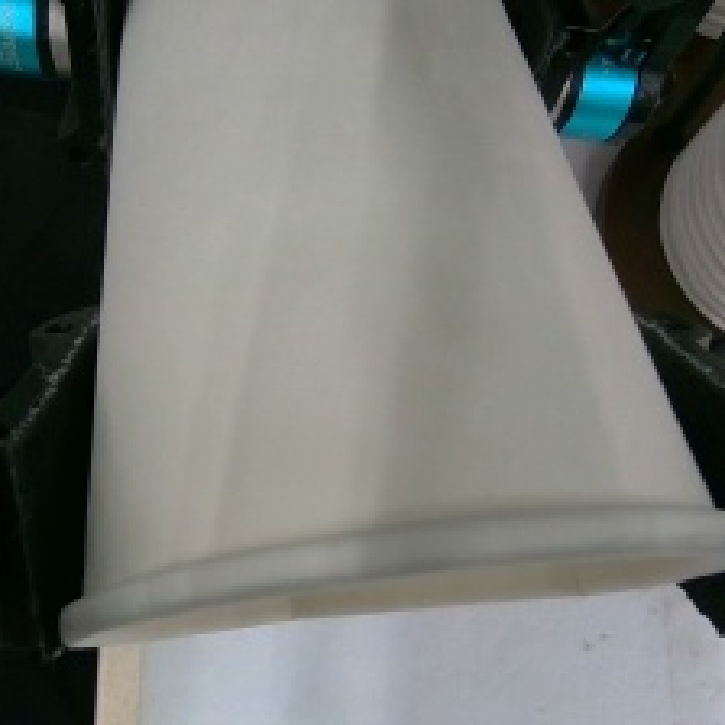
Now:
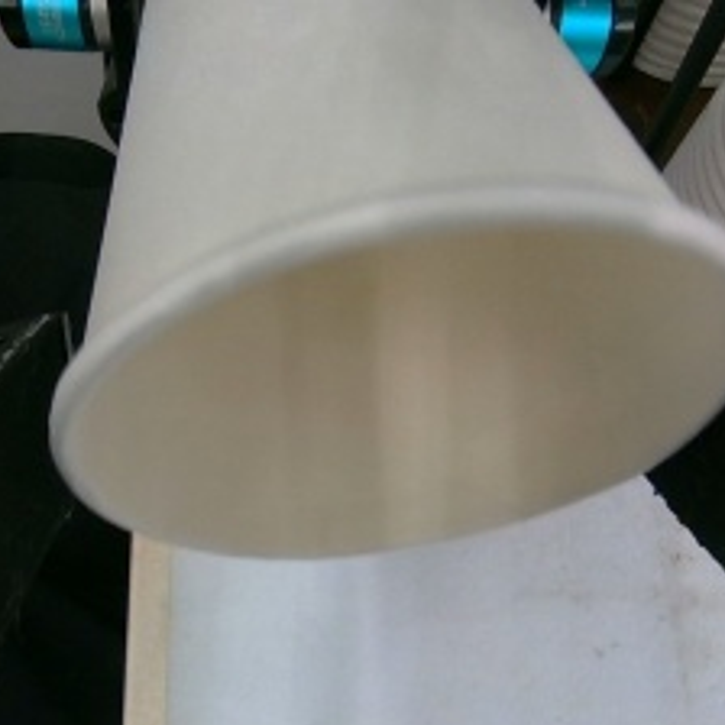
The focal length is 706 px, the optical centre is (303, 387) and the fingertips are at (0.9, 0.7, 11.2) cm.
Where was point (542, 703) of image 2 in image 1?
[525, 695]
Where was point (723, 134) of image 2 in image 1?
out of view
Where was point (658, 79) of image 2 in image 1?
[704, 36]
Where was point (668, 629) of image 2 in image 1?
[658, 622]
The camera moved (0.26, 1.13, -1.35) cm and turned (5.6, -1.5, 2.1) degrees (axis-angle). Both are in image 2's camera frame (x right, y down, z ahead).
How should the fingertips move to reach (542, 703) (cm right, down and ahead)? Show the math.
Match in image 1: (525, 695)
Lens distortion: small
With the camera's turn undone = (525, 695) rotated by (-5.6, 1.5, -2.1) degrees = (570, 775)
Parallax in y = 775 - 703 = 72 px
Pixels from centre = 775 - 387 = 388 px
Depth = (focal length * move down - pixels from centre * move ahead) / parallax = (706 * 1.13 - 388 * (-1.35)) / 72 = (797.78 - (-523.8)) / 72 = 1321.58 / 72 = 18.4 cm
Right of the camera = (x - centre x) * depth / focal length = (542 - 303) * 18.4 / 706 = 6.2 cm
Down from the camera = (y - centre y) * depth / focal length = (703 - 387) * 18.4 / 706 = 8.2 cm
From the fingertips = (right, down, depth) - fingertips = (6.2, 8.2, 18.4) - (0.9, 0.7, 11.2) = (5.3, 7.5, 7.2) cm
Would closing now pinch that exact spot? no
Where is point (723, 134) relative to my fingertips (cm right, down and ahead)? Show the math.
Match in image 1: out of view, so can't triangulate
Estimated depth ≈ 16.0 cm
Right of the camera = (x - centre x) * depth / focal length = (723 - 303) * 16.0 / 706 = 9.5 cm
Down from the camera = (y - centre y) * depth / focal length = (134 - 387) * 16.0 / 706 = -5.7 cm
From the fingertips = (right, down, depth) - fingertips = (9.5, -5.7, 16.0) - (0.9, 0.7, 11.2) = (8.6, -6.4, 4.8) cm
Would closing now pinch that exact spot? no
